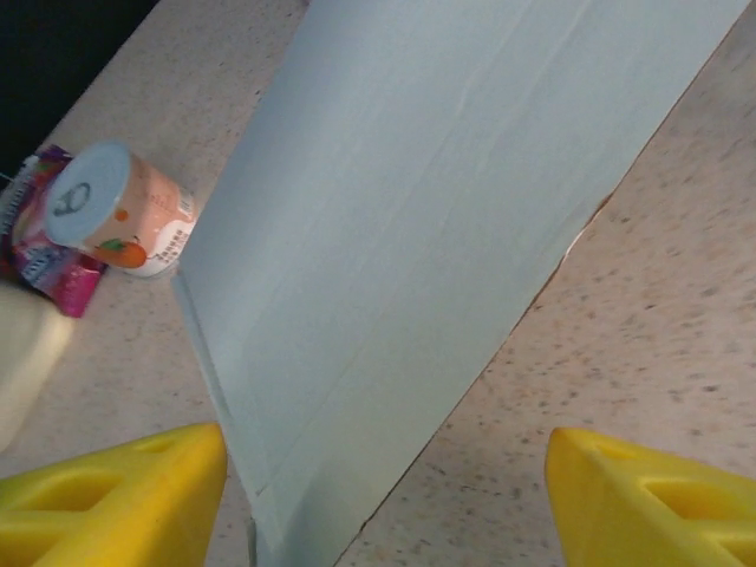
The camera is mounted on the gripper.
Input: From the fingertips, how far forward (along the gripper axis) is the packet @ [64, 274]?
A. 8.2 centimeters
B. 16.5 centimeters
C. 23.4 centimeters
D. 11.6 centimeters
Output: C
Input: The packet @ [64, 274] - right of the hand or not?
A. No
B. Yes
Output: A
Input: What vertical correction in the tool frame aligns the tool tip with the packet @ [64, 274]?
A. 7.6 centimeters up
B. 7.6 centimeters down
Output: B
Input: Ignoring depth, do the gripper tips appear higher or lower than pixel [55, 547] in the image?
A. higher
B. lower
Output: A
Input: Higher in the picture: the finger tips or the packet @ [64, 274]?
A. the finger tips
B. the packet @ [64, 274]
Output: B
